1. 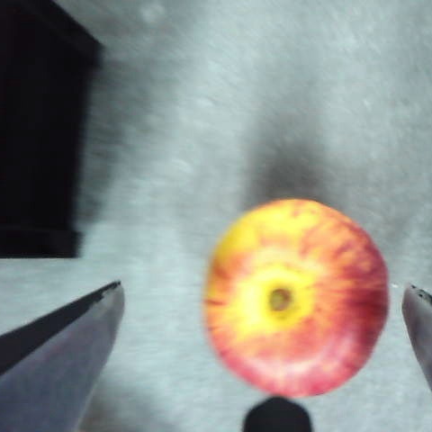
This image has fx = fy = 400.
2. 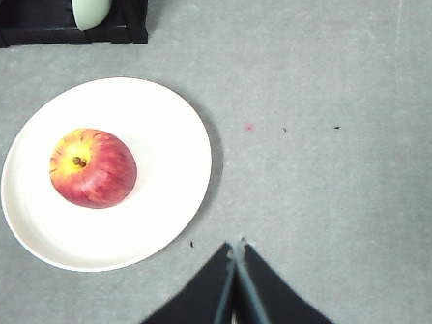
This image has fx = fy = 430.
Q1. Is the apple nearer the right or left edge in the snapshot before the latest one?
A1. right

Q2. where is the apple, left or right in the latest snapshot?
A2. left

